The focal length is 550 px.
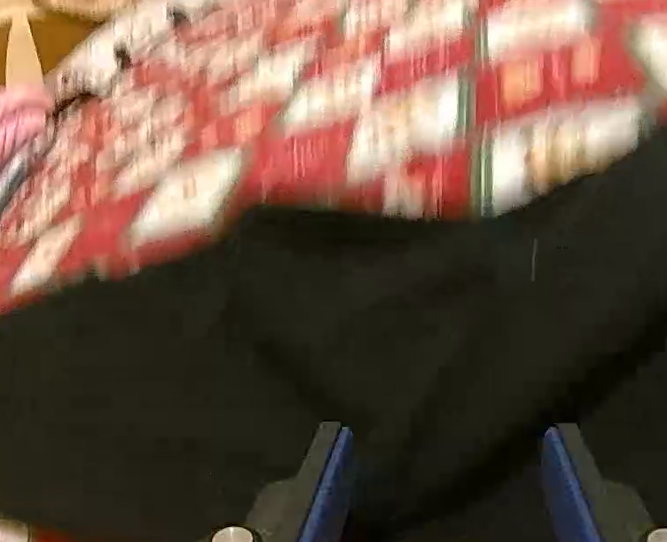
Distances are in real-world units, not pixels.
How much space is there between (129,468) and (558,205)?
8.81 inches

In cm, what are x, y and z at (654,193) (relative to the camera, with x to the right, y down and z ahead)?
(11.4, -2.9, 17.1)

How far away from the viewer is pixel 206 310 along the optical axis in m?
0.269

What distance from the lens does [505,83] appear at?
0.300 meters

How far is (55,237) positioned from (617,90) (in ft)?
1.644

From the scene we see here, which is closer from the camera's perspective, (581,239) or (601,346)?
(601,346)

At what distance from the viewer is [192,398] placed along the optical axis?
9.33 inches

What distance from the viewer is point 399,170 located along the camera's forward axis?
28.8 cm

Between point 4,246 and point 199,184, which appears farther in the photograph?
point 4,246

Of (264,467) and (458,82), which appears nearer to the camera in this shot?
(264,467)

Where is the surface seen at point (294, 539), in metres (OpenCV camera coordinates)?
(-0.008, 0.042, 0.079)

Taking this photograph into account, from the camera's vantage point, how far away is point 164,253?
341 millimetres

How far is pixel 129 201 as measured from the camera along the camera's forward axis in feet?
1.470

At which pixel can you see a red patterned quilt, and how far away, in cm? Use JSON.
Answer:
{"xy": [528, 85], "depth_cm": 28.6}

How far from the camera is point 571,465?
0.298ft

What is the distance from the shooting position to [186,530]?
0.648 ft

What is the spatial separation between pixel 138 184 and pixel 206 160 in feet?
0.275

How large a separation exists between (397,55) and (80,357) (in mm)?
340
